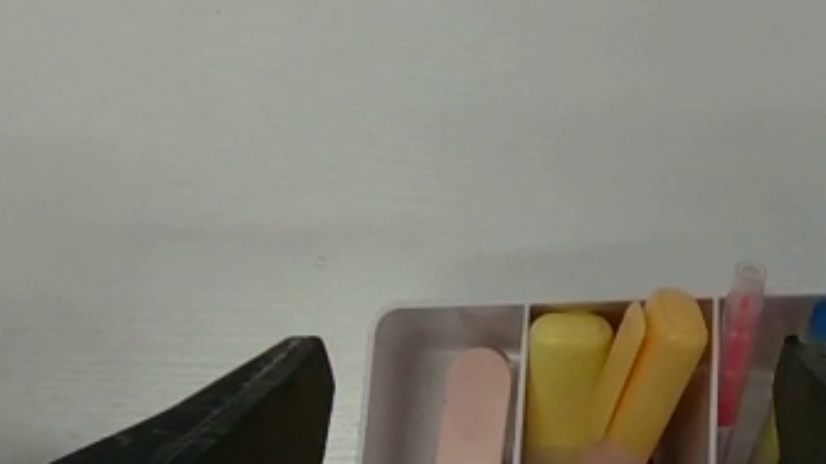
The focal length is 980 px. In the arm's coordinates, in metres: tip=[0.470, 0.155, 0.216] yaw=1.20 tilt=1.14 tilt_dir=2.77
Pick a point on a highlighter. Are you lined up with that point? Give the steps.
Highlighter: pixel (568, 341)
Where the gripper would land if lowered vertically: (549, 430)
Offset right in the picture ≈ 0.006 m
Offset up in the picture ≈ 0.024 m
Picture right, in the arm's axes = (cos(yaw), sin(yaw)) = (cos(1.20), sin(1.20)) = (0.362, 0.932)
Picture up, in the arm's axes = (-sin(yaw), cos(yaw)) = (-0.932, 0.362)
Move = offset right × picture right + offset up × picture up = 0.006 × (0.362, 0.932) + 0.024 × (-0.932, 0.362) = (-0.020, 0.014) m
New position = tip + move = (0.470, 0.155) + (-0.020, 0.014) = (0.450, 0.169) m
Length of the move = √((-0.020)² + 0.014²) = 0.024 m
Lined up (within 0.02 m)? 0.024 ≥ 0.02, so no
